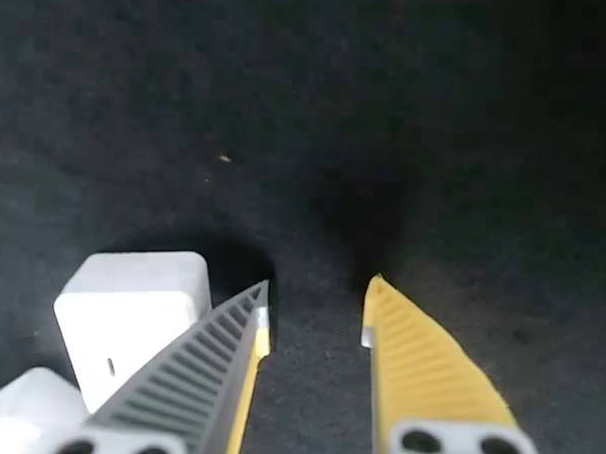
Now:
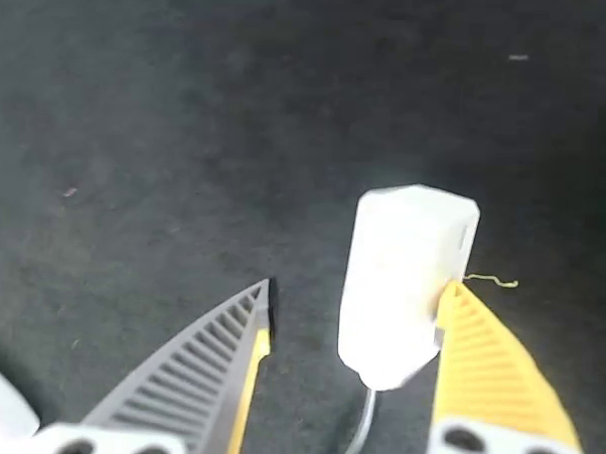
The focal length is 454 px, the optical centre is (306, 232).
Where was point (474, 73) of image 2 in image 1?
out of view
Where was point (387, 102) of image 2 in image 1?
out of view
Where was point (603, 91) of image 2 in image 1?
out of view
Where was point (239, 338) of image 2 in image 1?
on the gripper
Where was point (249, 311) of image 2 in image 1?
on the gripper
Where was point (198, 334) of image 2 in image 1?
on the gripper
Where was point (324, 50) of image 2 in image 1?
out of view
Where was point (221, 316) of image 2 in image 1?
on the gripper
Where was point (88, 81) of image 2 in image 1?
out of view
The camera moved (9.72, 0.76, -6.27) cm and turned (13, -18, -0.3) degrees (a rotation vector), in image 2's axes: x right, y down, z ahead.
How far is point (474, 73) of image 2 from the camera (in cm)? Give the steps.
In image 1: out of view, so can't triangulate
Depth by eye ≈ 13.6 cm
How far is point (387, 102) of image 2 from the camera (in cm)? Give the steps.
In image 1: out of view, so can't triangulate
Depth by eye ≈ 14.6 cm
